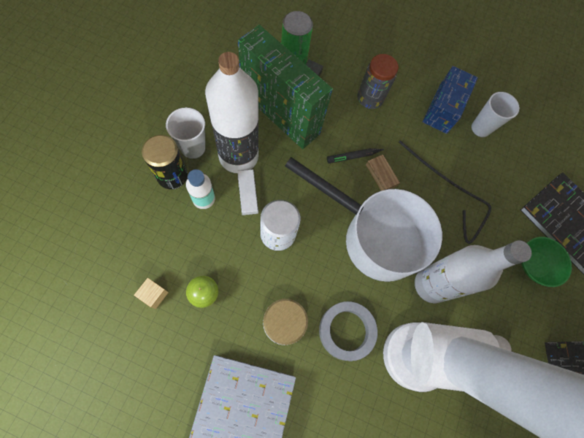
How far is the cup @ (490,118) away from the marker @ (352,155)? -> 0.314 m
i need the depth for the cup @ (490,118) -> 0.892 m
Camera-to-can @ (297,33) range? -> 0.870 m
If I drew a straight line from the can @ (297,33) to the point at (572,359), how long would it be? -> 0.839 m
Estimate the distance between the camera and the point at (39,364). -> 0.741 m
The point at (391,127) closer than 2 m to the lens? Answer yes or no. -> Yes
